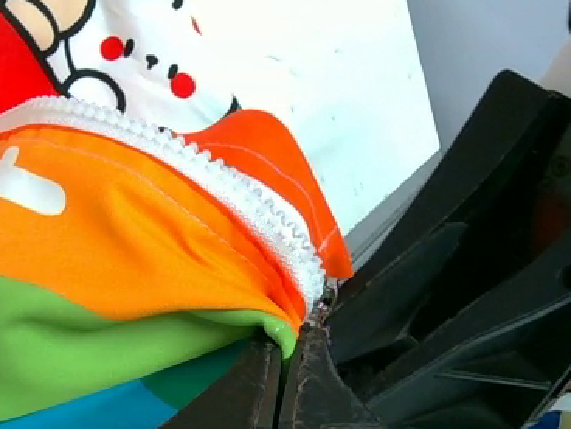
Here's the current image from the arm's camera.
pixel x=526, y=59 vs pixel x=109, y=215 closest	Pixel x=109, y=215.
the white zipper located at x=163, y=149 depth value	0.139 m.
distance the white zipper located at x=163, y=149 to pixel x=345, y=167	0.351 m.
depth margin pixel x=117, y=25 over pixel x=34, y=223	0.118 m.
